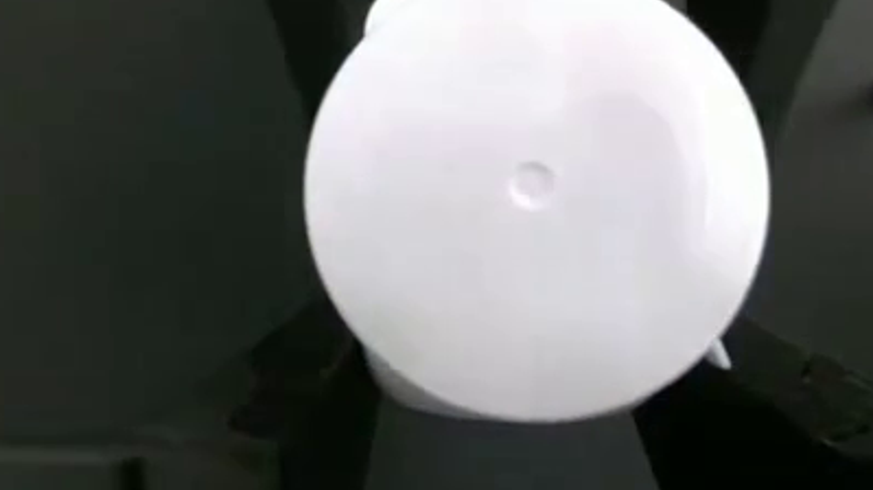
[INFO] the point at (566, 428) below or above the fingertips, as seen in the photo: below
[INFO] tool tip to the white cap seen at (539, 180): 4.5 centimetres
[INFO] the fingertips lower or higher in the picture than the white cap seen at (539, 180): lower
